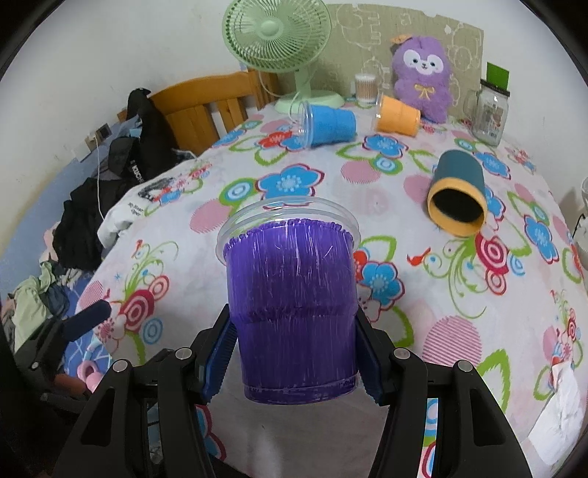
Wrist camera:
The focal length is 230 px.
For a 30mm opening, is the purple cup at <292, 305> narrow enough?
No.
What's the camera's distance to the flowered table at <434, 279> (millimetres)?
170mm.
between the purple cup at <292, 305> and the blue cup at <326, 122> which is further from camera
The blue cup.
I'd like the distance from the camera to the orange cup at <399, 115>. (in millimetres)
294mm.
